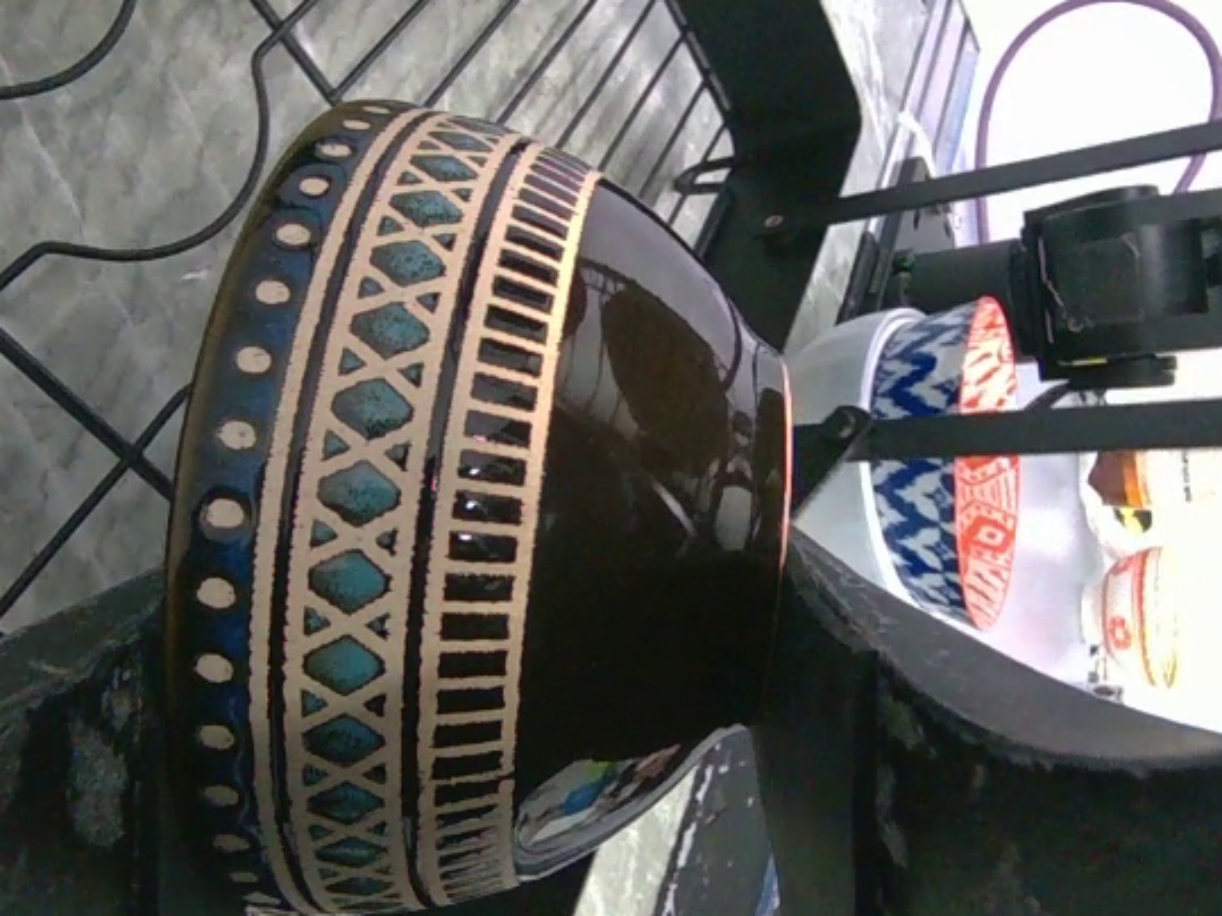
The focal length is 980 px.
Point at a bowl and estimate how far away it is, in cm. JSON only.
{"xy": [493, 386], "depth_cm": 9.3}
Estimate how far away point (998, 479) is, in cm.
34.5
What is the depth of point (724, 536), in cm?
10.9
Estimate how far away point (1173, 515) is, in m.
0.857
